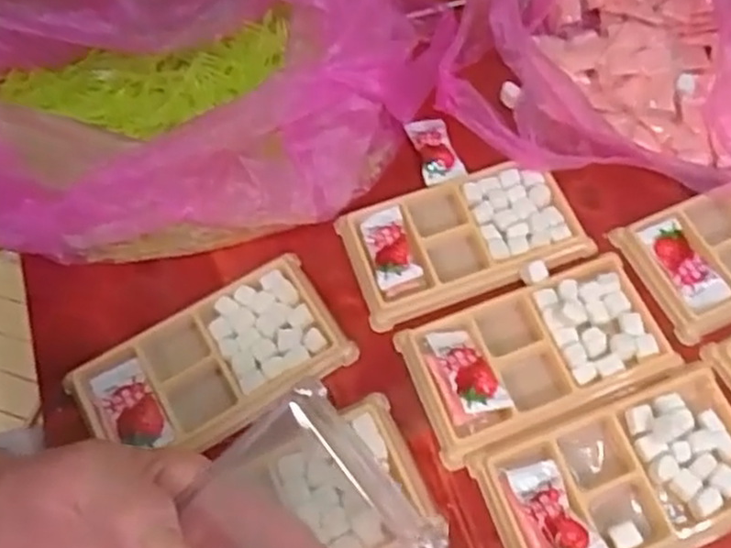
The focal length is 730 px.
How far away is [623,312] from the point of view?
39.7cm

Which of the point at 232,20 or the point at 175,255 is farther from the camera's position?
the point at 232,20

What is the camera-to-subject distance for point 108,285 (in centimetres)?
45.2

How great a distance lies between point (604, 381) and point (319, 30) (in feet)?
0.943

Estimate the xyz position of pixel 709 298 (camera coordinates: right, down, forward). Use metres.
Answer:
(0.195, 0.014, 0.395)

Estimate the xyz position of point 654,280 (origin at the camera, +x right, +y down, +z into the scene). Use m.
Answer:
(0.168, 0.004, 0.409)

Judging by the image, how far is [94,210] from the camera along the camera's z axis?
0.447 m

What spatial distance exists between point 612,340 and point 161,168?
275mm

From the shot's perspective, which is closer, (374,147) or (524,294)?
(524,294)

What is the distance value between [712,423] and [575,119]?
200mm

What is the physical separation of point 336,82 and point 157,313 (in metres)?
0.167

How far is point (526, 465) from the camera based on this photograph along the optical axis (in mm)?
361

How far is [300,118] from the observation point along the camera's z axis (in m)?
0.428

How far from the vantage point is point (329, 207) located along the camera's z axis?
44.6cm

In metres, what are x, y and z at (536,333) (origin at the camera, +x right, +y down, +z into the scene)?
(0.095, 0.033, 0.401)

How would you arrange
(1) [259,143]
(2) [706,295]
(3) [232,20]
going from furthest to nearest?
1. (3) [232,20]
2. (1) [259,143]
3. (2) [706,295]

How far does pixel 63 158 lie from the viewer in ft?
1.453

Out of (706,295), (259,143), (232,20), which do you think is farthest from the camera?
(232,20)

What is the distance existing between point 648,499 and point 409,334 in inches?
5.84

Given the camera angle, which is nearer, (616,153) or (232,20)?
(616,153)

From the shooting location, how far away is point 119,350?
42.1 centimetres

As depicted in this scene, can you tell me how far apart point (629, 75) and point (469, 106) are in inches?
4.45

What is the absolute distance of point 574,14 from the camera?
509 millimetres
